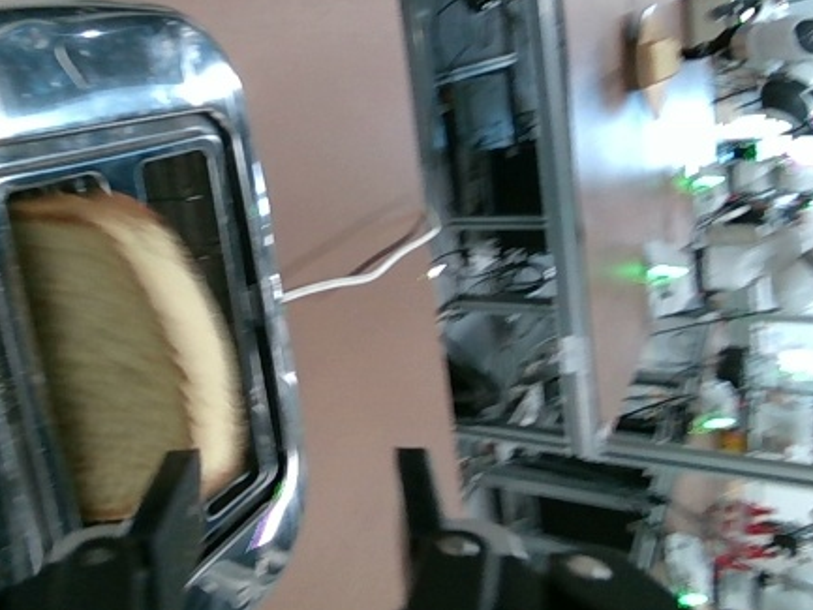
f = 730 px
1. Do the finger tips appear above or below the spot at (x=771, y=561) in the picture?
Above
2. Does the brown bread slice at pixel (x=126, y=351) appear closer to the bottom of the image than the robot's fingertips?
No
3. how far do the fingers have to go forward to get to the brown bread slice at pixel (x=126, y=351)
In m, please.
~0.05m
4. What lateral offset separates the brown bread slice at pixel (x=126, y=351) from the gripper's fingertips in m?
Left by 0.05m
